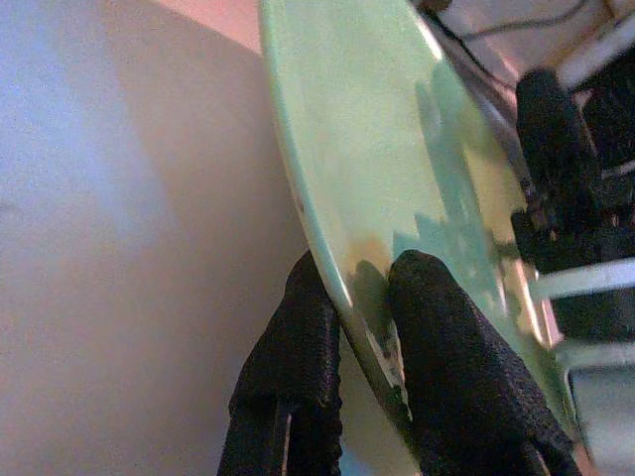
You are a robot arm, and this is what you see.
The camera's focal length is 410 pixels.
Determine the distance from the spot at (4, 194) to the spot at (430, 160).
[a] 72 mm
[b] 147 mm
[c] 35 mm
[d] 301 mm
b
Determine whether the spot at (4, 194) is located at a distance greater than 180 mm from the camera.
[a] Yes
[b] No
b
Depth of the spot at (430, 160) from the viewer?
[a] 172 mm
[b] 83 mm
a
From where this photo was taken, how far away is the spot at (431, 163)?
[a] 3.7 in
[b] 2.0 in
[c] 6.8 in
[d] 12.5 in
c
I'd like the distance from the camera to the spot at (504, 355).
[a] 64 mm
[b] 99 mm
a
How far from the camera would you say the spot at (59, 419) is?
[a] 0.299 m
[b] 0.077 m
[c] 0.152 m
b
